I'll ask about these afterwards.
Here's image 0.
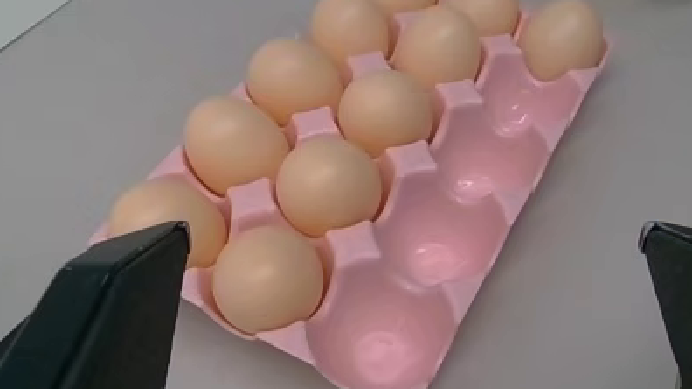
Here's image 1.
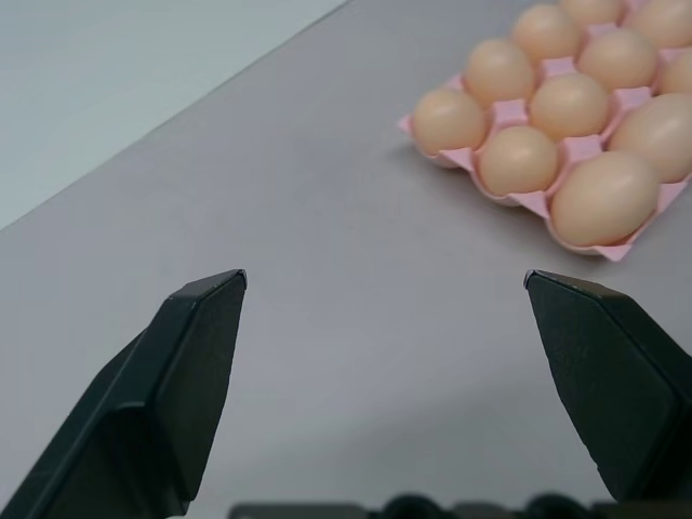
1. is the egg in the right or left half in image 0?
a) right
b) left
b)
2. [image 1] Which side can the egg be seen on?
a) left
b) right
b)
